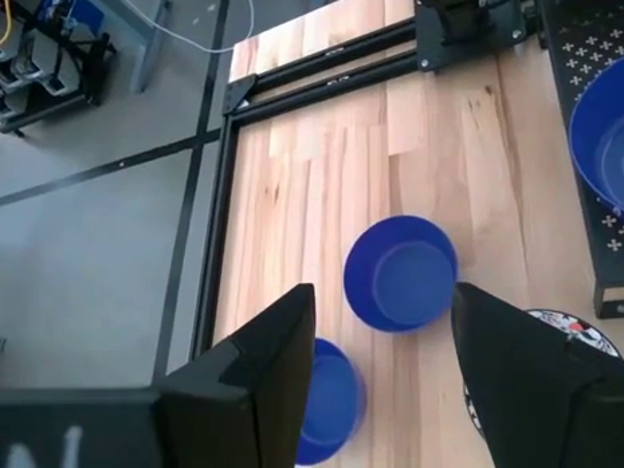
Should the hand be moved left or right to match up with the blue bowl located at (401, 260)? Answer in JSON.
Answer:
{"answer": "right"}
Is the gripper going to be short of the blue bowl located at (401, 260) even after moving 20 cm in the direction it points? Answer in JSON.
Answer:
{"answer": true}
